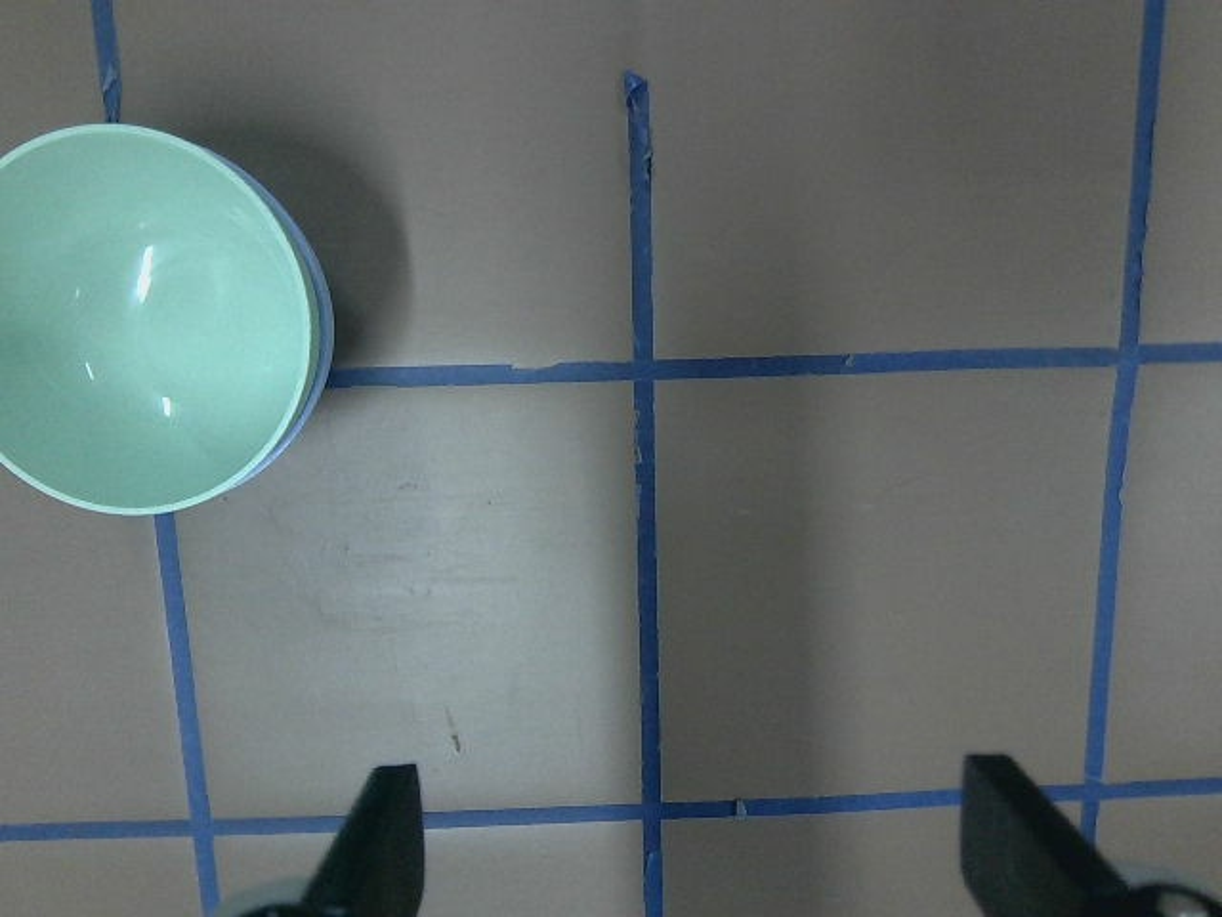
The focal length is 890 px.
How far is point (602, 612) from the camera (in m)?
0.50
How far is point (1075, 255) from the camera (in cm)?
46.6
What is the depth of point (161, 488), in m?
0.41
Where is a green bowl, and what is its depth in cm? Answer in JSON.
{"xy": [142, 316], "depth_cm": 44.1}
